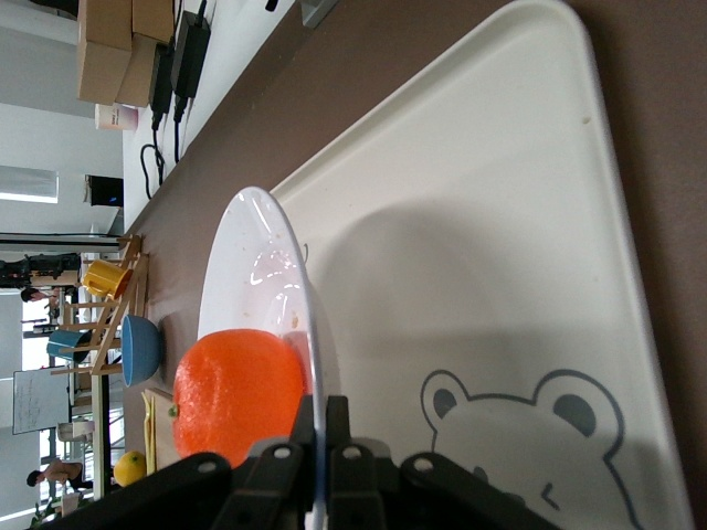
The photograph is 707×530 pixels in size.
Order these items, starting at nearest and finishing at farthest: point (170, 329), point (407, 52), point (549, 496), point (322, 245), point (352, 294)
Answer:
1. point (549, 496)
2. point (407, 52)
3. point (352, 294)
4. point (322, 245)
5. point (170, 329)

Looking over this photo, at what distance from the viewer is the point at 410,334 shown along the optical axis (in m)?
0.246

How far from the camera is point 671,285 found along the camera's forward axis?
146 millimetres

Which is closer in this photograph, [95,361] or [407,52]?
[407,52]

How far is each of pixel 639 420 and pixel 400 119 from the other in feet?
0.626

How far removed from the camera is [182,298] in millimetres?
677

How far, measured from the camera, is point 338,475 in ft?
0.352

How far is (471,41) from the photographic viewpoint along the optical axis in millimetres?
200

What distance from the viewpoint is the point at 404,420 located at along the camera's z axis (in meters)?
0.249

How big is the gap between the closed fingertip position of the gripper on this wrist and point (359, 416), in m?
0.127

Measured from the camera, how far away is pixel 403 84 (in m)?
0.237

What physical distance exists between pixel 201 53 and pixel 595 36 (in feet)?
1.907

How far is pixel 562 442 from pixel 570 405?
1.6cm

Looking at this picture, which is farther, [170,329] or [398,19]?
[170,329]

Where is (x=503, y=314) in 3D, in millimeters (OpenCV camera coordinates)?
(67, 22, 196)

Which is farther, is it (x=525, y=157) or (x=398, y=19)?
(x=398, y=19)

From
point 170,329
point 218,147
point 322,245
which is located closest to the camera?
point 322,245

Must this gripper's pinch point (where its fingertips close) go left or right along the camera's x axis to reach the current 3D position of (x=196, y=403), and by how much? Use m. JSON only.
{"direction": "left", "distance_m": 0.055}

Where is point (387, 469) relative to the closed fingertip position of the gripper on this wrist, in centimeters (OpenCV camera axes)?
(1.9, -0.4, -4.8)

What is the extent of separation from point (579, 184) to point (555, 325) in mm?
57

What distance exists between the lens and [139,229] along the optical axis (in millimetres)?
1003

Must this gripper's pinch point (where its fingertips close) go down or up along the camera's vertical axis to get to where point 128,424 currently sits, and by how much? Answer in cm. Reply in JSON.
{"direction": "down", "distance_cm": 37.4}

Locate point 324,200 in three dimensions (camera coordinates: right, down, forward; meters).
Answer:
(-0.024, -0.050, 0.323)

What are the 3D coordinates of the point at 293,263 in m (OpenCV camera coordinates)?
(-0.023, -0.001, 0.158)

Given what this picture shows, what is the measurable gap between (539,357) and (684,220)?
0.074 m

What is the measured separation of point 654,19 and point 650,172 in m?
0.054

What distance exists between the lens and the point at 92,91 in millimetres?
852
